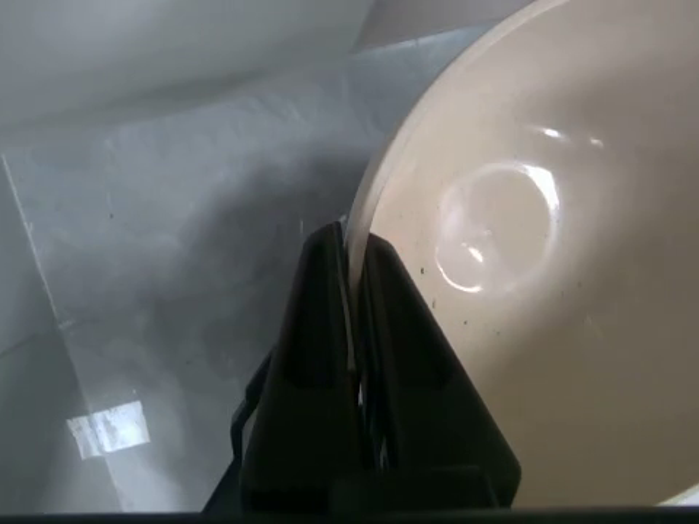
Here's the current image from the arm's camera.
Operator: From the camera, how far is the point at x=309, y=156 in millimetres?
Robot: 623 mm, roughly.
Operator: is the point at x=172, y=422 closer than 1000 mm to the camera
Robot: Yes.
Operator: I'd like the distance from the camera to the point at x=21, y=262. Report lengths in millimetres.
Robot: The camera is 575 mm from the point at x=21, y=262.
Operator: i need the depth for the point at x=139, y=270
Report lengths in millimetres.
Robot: Somewhere near 617 mm.
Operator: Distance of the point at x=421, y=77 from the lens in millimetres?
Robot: I'd say 626 mm.
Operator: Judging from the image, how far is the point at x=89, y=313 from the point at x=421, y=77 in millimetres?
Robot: ~542 mm
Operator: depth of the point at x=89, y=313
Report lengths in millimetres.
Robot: It's about 618 mm away.
